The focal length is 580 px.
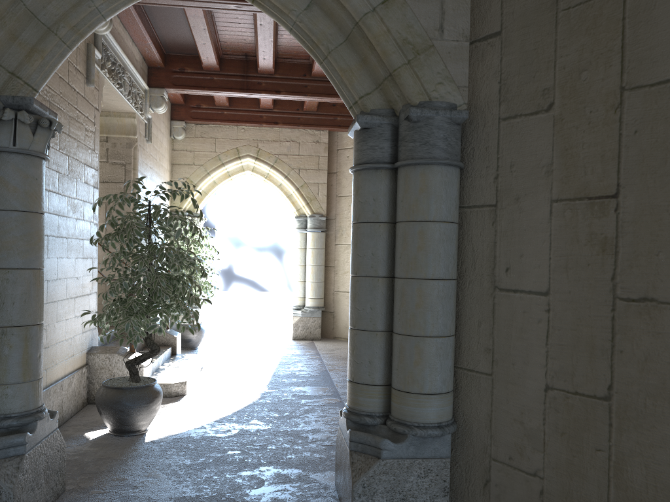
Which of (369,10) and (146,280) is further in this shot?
(146,280)

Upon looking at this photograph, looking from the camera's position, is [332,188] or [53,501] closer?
[53,501]

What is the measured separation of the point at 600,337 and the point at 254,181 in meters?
8.40

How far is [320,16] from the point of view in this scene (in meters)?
2.42

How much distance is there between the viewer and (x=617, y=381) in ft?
6.23

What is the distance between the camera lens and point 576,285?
202 cm

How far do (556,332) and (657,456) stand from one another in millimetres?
504

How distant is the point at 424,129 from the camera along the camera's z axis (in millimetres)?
2310

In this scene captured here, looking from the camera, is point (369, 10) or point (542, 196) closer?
point (542, 196)

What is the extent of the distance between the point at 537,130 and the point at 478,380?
101 cm

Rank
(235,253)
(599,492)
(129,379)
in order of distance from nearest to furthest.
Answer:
(599,492), (129,379), (235,253)

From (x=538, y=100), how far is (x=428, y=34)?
522 mm

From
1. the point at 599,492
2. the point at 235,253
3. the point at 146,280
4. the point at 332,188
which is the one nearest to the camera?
the point at 599,492

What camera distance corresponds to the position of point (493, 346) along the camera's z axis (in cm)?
232

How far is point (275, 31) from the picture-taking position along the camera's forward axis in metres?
5.54

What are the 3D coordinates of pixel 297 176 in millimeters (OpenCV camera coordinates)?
(-523, -1416, 8055)

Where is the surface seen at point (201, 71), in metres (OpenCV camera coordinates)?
(-1.44, -2.24, 6.29)

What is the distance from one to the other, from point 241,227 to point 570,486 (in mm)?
8311

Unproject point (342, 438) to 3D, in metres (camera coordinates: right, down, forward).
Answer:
(0.03, 0.73, 2.64)

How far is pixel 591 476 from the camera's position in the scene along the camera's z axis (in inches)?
77.7

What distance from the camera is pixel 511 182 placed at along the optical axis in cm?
225

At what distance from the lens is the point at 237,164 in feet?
26.3

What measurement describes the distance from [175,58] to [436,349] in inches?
204
